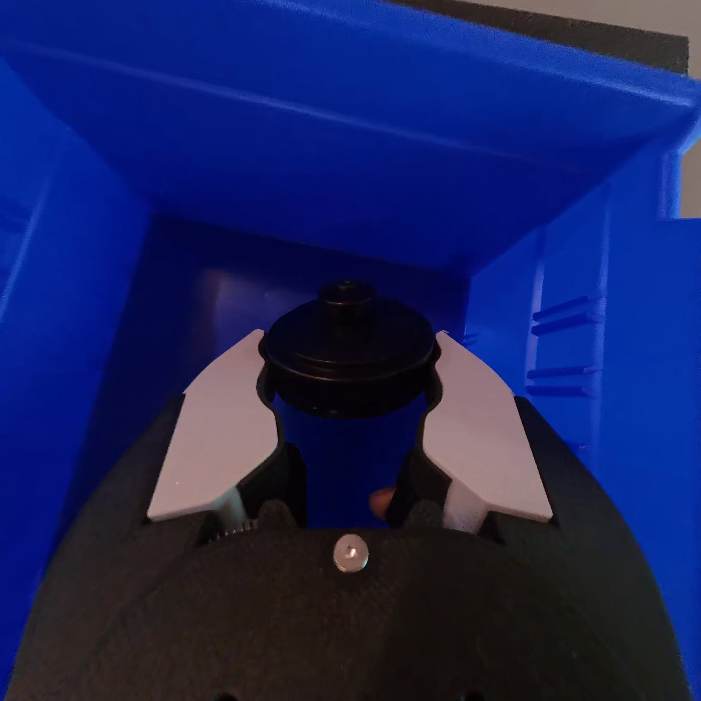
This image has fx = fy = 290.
Is the distance from the camera to the point at column 332, row 478 greater than the distance to the point at column 386, row 351? Write 1 for yes and 0 for no.
Answer:
1
Estimate the distance from the camera to the point at column 199, row 133. (Unit: millimetres)
Answer:
Around 108mm.
Report the depth value at the point at column 575, row 445. (Unit: millimetres)
Answer:
The point at column 575, row 445 sits about 90mm away.
Could you estimate how far the point at column 238, row 62 is from the camera in millimetres?
Answer:
About 84mm from the camera.
Depth ordering question: the point at column 20, row 510 in front of the point at column 415, row 368 relative to the camera? Write 1 for yes and 0 for no.
Answer:
0
